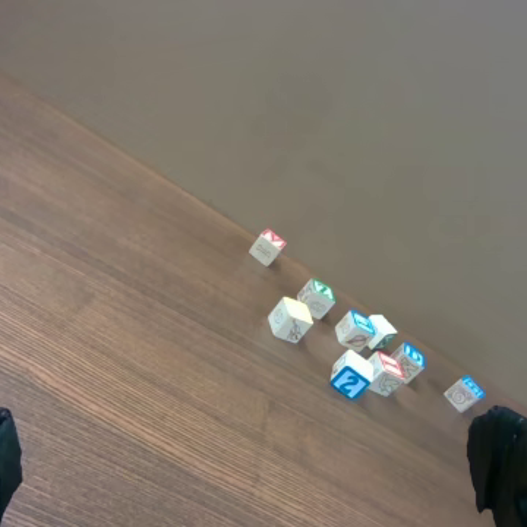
Which way should I jog the tool to line it up with the blue-edged cube located at (354,374), left or right?
Answer:
Right
Work out how far the pale cube located at (289,319) is from the camera's viewpoint. Use centimeters.
Answer:
46.4 centimeters
Which way is the pale cube located at (289,319), left or right of the gripper jaws?
Answer:
Right
